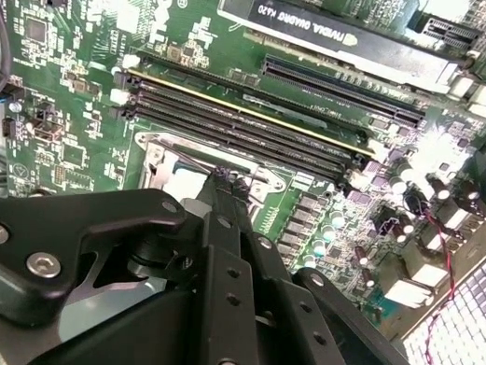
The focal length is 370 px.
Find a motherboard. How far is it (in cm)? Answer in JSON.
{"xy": [348, 109], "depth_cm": 20.7}
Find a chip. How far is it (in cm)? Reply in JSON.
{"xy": [35, 27], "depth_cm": 21.4}
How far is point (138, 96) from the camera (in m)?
0.220
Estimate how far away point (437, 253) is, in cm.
22.9
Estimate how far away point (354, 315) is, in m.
0.109
